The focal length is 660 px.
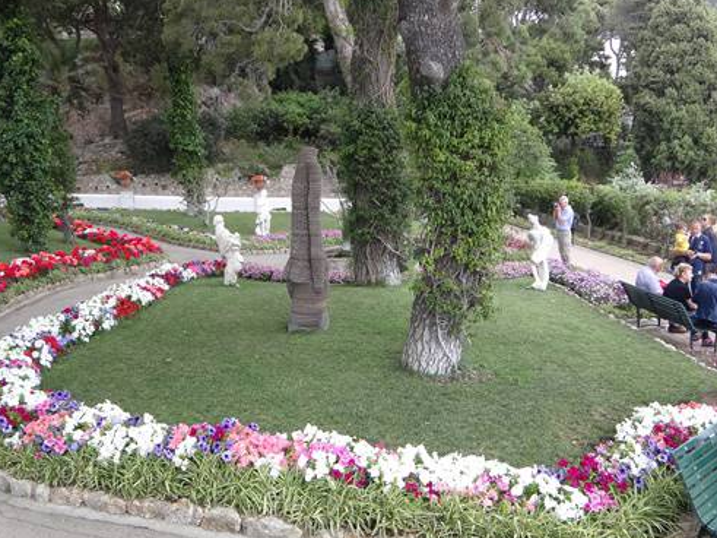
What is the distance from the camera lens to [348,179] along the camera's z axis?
11.2 m

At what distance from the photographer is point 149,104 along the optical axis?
106 ft

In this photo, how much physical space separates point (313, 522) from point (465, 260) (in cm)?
299

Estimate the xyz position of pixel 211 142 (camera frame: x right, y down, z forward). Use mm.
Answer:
(-6500, -5573, 28692)

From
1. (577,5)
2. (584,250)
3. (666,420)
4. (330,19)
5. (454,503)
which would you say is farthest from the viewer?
(577,5)

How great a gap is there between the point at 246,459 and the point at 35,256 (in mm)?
8431

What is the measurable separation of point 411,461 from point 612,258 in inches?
582

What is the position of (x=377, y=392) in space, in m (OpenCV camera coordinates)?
(0.19, 1.22, 6.55)

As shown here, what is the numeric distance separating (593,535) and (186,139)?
59.6 feet

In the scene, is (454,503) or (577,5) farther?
(577,5)

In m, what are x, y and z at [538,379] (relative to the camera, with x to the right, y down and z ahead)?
(1.91, 1.17, 7.03)

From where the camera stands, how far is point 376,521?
14.9ft

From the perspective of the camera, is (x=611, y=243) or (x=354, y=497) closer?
(x=354, y=497)

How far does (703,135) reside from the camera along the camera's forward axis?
29.3 metres

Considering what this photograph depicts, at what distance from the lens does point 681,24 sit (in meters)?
30.1

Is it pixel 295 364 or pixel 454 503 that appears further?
pixel 295 364

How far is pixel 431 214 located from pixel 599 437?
101 inches

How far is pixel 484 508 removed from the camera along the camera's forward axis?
4.48 metres

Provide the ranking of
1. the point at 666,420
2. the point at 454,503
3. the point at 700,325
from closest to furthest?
1. the point at 454,503
2. the point at 666,420
3. the point at 700,325

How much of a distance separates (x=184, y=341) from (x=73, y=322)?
1.41m

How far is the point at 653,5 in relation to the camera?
103 feet

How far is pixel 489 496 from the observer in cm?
455

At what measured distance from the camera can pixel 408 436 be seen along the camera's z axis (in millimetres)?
5694
